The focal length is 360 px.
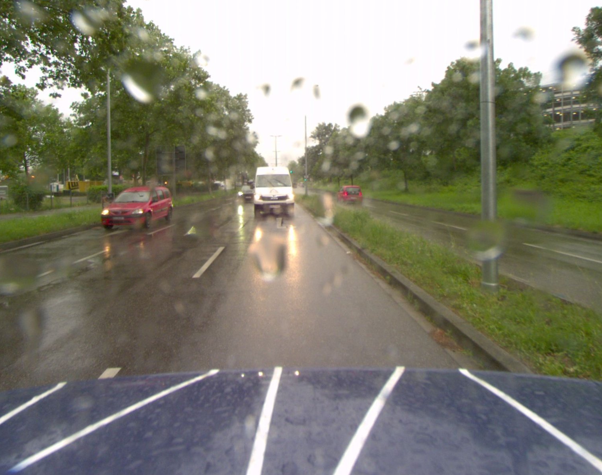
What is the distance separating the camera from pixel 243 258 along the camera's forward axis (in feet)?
26.7

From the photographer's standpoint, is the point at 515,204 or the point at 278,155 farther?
the point at 278,155

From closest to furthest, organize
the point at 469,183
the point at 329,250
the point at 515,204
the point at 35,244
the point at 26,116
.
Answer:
the point at 329,250
the point at 35,244
the point at 26,116
the point at 515,204
the point at 469,183

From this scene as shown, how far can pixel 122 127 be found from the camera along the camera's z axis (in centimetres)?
2112

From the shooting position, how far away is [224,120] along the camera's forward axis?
4488 cm

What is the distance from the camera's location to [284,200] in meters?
17.4

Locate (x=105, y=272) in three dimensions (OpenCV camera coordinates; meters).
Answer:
(-3.96, 0.68, 7.17)

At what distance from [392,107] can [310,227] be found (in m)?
29.1

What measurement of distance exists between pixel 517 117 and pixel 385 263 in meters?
23.0

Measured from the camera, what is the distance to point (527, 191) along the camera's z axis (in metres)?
25.5

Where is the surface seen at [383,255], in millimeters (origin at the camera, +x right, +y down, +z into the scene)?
(1589, 326, 7385)

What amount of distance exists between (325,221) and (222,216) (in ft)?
23.2

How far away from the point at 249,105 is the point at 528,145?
34.4 m

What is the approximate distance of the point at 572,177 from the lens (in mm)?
24829

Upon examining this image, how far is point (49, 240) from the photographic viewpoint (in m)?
11.3

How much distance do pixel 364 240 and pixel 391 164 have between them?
98.4 feet

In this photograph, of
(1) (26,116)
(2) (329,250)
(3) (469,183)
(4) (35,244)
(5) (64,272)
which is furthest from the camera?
(3) (469,183)

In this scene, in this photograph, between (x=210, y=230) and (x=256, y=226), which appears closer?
(x=210, y=230)

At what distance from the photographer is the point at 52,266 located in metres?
7.82

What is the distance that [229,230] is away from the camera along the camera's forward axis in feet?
42.9

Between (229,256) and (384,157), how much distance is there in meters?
31.6

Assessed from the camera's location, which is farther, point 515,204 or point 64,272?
point 515,204

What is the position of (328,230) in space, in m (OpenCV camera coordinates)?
(0.84, -0.28, 11.96)
